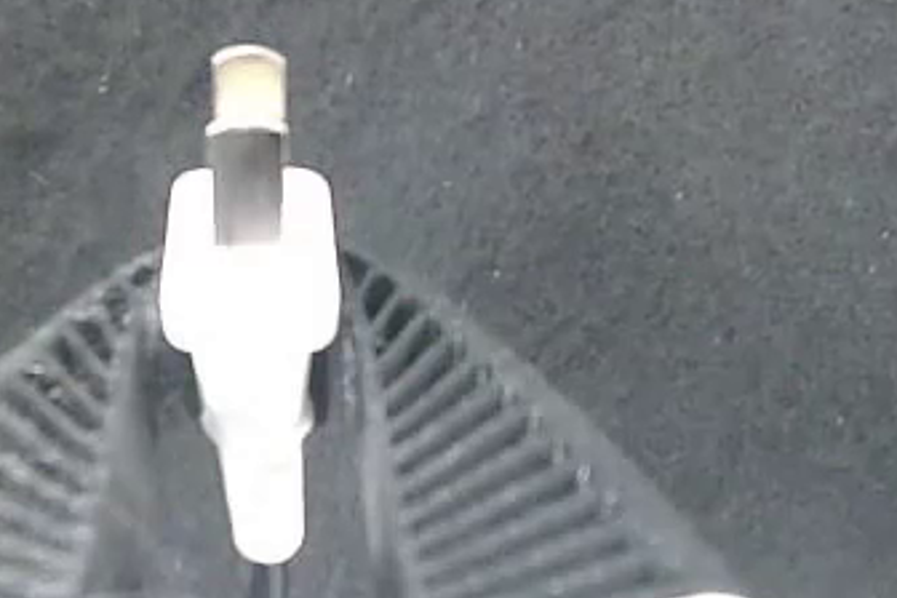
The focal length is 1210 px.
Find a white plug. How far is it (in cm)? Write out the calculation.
Position in the image: (252, 286)
Endpoints: (161, 304), (340, 304)
Apparent size = 340 - 161 = 179 px
Actual size ≈ 1.7 cm
Depth = focal length * actual size / apparent size = 1210 * 1.7 / 179 = 11.5 cm
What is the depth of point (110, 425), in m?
0.098
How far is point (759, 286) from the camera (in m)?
0.187
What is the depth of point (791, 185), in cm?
19.1
